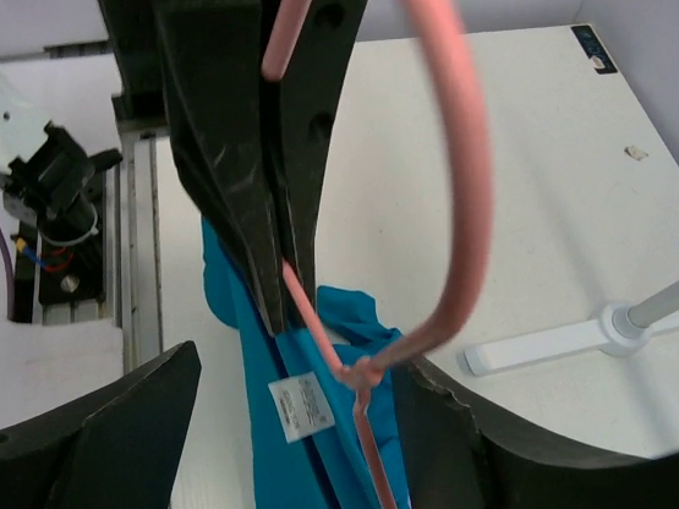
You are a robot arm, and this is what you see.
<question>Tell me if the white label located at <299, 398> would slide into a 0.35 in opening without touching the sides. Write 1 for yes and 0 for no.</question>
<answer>0</answer>
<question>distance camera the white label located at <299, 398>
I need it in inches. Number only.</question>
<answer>7.9</answer>
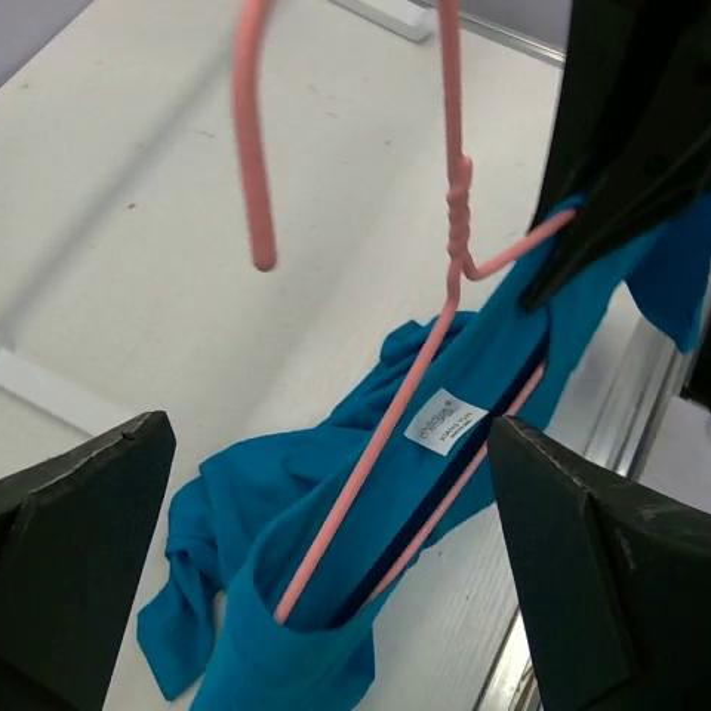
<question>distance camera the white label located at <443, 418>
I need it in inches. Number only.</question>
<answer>8.7</answer>
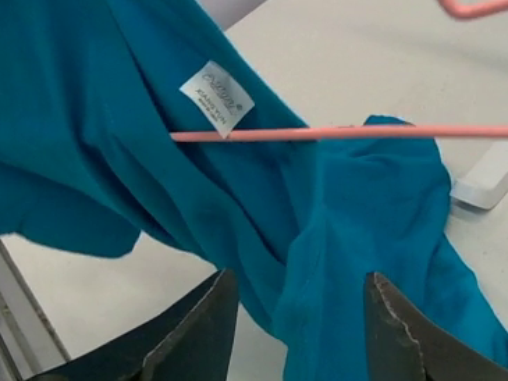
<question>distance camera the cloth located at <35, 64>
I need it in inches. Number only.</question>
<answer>9.0</answer>
